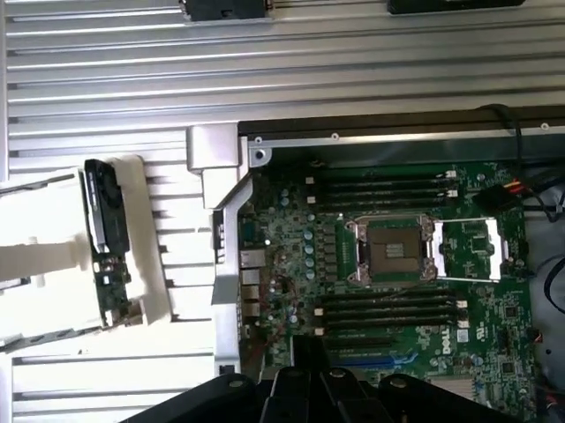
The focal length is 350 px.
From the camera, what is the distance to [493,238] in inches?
12.73

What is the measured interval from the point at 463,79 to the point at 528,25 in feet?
0.33

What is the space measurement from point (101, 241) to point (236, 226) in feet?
0.51

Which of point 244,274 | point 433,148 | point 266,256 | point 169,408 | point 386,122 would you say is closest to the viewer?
point 169,408

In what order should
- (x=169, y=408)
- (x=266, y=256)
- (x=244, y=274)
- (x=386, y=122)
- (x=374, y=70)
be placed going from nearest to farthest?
(x=169, y=408)
(x=386, y=122)
(x=244, y=274)
(x=266, y=256)
(x=374, y=70)

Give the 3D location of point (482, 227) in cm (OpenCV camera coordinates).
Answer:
(21.6, 1.3, 37.2)

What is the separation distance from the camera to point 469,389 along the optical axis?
36.3 centimetres

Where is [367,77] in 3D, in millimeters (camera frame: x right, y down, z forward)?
(99, -160, 401)

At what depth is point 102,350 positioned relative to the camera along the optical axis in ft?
1.29

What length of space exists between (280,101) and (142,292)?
26.4cm

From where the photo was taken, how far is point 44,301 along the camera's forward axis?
38.8 centimetres

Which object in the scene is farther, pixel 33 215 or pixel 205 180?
pixel 33 215

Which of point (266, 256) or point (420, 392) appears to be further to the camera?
point (266, 256)

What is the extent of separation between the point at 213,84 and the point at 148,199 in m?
0.15

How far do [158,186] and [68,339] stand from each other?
0.19m

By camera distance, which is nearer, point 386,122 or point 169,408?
point 169,408

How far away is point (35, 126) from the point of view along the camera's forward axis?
40.8 cm

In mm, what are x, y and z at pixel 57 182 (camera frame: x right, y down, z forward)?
(-242, -35, 372)

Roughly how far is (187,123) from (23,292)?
267 millimetres

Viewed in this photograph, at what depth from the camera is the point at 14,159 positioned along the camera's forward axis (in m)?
0.41

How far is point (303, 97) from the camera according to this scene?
400 millimetres

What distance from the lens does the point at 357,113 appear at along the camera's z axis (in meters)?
0.40

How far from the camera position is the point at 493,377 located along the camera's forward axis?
0.36m
